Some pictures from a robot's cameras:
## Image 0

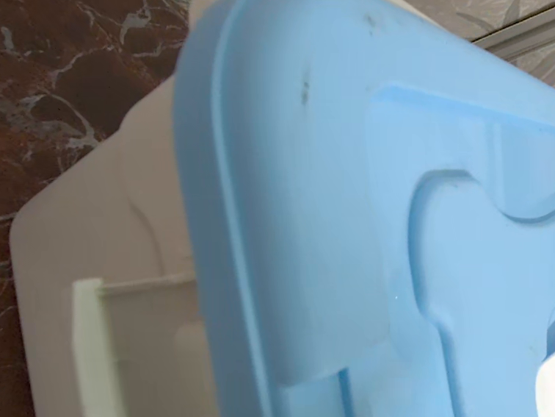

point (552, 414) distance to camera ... 0.158 m.
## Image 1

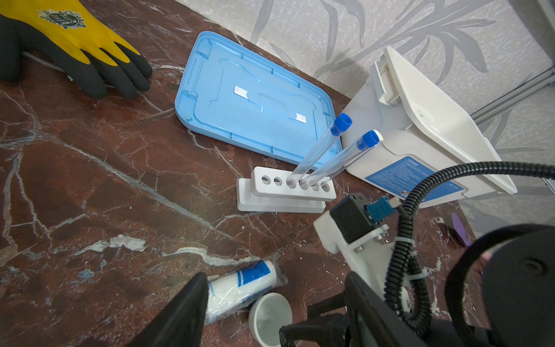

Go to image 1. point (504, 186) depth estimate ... 0.364 m.
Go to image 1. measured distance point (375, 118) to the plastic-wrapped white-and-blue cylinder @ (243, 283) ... 0.353 m.
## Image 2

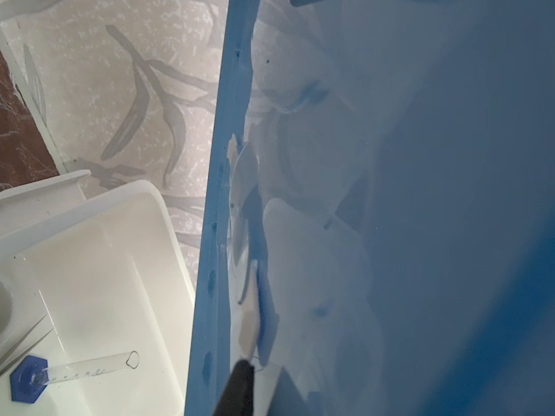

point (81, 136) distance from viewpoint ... 0.498 m.
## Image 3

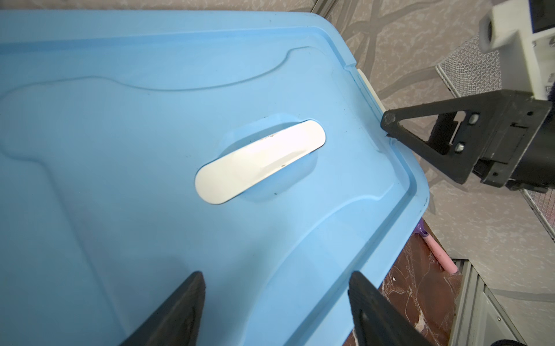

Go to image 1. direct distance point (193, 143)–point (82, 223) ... 0.147 m.
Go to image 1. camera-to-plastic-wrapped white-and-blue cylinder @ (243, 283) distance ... 0.210 m.
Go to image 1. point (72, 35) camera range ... 0.241 m.
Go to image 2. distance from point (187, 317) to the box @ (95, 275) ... 0.114 m.
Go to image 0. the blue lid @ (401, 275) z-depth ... 0.109 m.
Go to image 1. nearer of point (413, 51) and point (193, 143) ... Point (193, 143).
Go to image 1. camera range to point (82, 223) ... 0.193 m.
